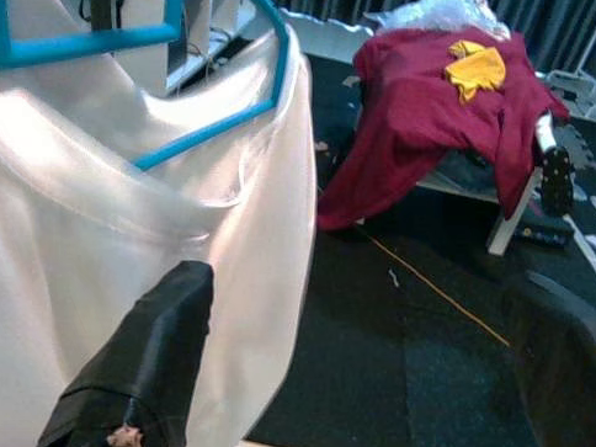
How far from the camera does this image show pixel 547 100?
1270 millimetres

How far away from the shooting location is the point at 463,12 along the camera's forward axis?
5.230ft

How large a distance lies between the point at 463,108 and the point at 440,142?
0.435 ft

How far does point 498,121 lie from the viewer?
123.7 centimetres

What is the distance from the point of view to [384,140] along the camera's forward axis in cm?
124.4

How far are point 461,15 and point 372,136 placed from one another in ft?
2.050

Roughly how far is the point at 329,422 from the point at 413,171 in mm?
628

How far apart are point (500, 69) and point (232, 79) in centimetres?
126.6

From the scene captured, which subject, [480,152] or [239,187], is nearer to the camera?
[239,187]

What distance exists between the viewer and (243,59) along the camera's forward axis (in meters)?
0.279

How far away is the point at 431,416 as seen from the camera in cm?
103.1

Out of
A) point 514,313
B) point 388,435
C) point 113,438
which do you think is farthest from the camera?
point 388,435

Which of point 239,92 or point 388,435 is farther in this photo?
point 388,435

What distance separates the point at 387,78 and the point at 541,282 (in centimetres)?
130.5

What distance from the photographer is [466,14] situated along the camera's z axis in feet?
5.222

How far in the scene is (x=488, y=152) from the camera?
3.939 ft

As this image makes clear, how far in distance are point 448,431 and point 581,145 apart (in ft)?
2.646

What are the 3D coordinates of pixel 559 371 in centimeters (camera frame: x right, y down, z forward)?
(4.3, 2.4, 8.1)

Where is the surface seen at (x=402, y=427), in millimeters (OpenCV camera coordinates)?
(210, 413, 1003)

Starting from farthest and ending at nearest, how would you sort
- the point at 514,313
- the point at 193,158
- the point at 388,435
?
the point at 388,435 → the point at 193,158 → the point at 514,313

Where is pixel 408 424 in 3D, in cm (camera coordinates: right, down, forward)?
(22.4, 40.8, 100.9)

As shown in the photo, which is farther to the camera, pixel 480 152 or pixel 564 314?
pixel 480 152

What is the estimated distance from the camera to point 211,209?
25.5 cm
